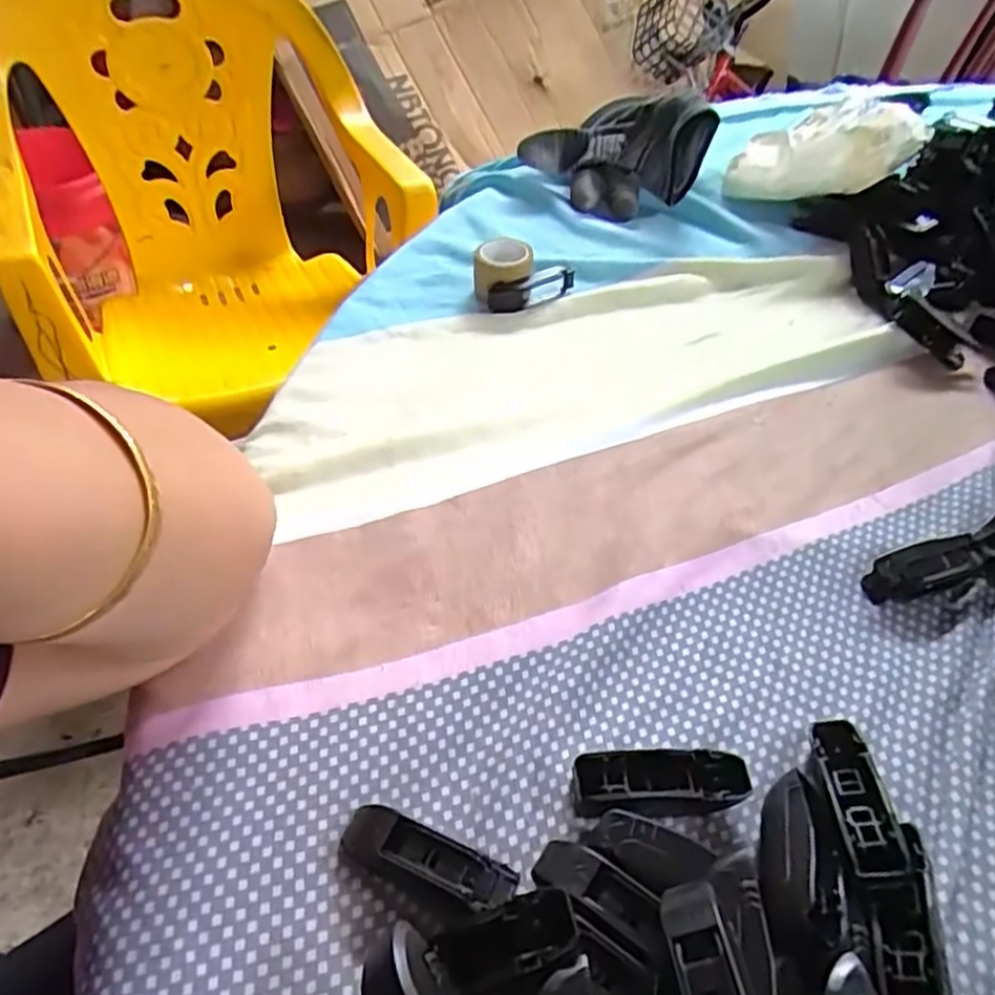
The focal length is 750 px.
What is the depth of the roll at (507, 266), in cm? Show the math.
Endpoints: (486, 241), (486, 303)
Real span: about 3.7 cm
Span in the image = 303 - 241 = 62 px
Depth = focal length * real span / span in the image = 750 * 3.7 / 62 = 44.8 cm
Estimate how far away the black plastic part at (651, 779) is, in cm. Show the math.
Endpoints: (572, 783), (751, 783)
Real span: about 5.8 cm
Span in the image = 751 - 572 = 179 px
Depth = focal length * real span / span in the image = 750 * 5.8 / 179 = 24.3 cm
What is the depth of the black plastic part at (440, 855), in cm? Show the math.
Endpoints: (347, 823), (504, 902)
Real span: about 5.3 cm
Span in the image = sqrt((504 - 347)^2 + (902 - 823)^2) = 176 px
Depth = focal length * real span / span in the image = 750 * 5.3 / 176 = 22.6 cm
